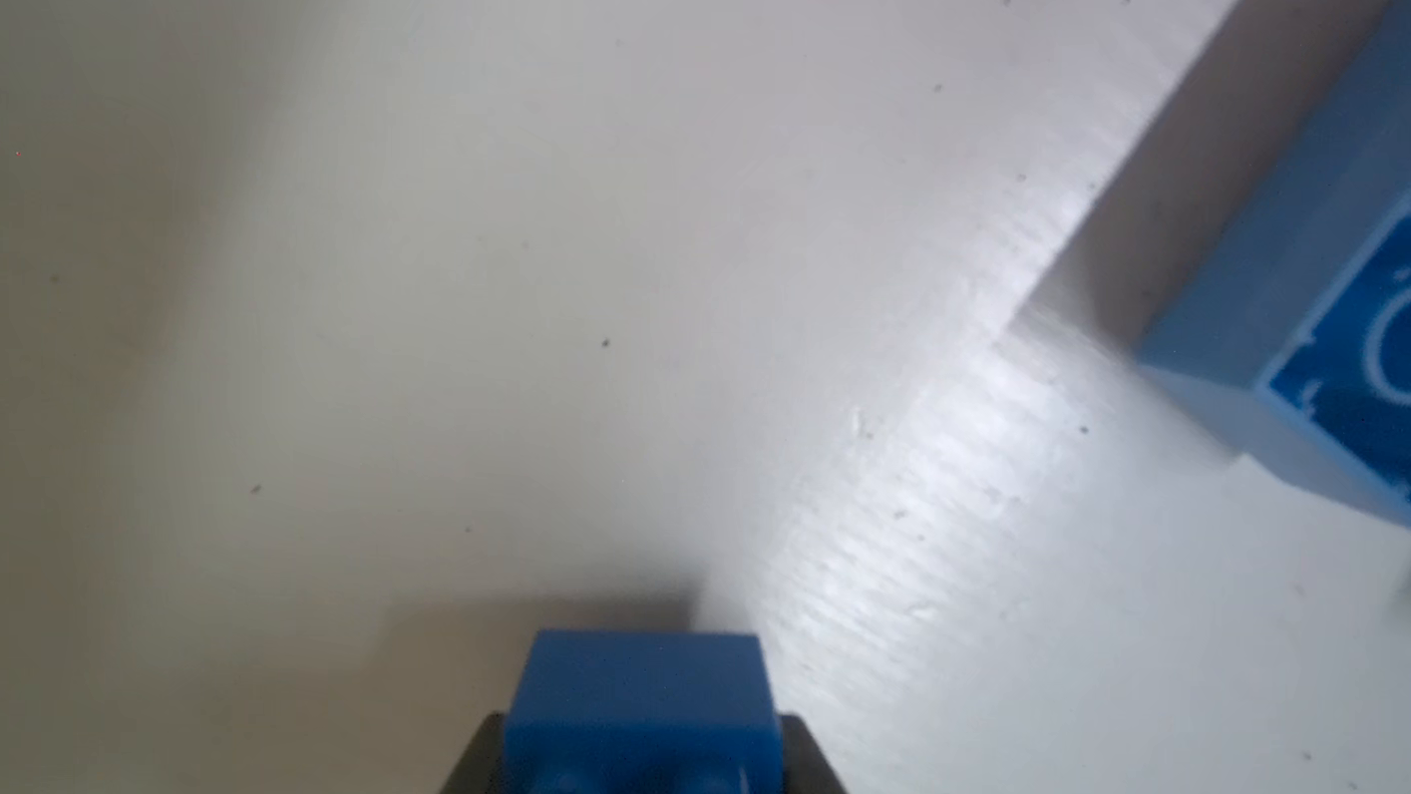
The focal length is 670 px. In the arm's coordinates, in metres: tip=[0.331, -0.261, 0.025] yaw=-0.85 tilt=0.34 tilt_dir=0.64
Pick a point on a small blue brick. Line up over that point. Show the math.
Small blue brick: pixel (641, 770)
Going straight down, the gripper lands at: (645, 748)
Offset right in the picture: about -0.001 m
Offset up in the picture: about 0.011 m (measured in the arm's xy plane; from this camera angle, the point appears below the landing spot)
Picture right, in the arm's axes = (cos(yaw), sin(yaw)) = (cos(-0.85), sin(-0.85)) = (0.660, -0.751)
Picture up, in the arm's axes = (-sin(yaw), cos(yaw)) = (0.751, 0.660)
Move = offset right * picture right + offset up * picture up = -0.001 * (0.660, -0.751) + 0.011 * (0.751, 0.660) = (0.008, 0.008) m
New position = tip + move = (0.331, -0.261) + (0.008, 0.008) = (0.339, -0.253) m
Distance to move = sqrt(0.008^2 + 0.008^2) = 0.011 m
Lined up before moving (within 0.02 m)? 0.011 < 0.02, so yes
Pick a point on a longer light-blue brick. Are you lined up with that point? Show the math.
Longer light-blue brick: pixel (1369, 210)
Going straight down, the gripper lands at: (645, 748)
Offset right in the picture: about 0.081 m
Offset up in the picture: about 0.069 m
Picture right, in the arm's axes = (cos(yaw), sin(yaw)) = (cos(-0.85), sin(-0.85)) = (0.660, -0.751)
Picture up, in the arm's axes = (-sin(yaw), cos(yaw)) = (0.751, 0.660)
Move = offset right * picture right + offset up * picture up = 0.081 * (0.660, -0.751) + 0.069 * (0.751, 0.660) = (0.105, -0.015) m
New position = tip + move = (0.331, -0.261) + (0.105, -0.015) = (0.436, -0.276) m
Distance to move = sqrt(0.105^2 + (-0.015)^2) = 0.106 m
Lined up (within 0.02 m)? 0.106 >= 0.02, so no
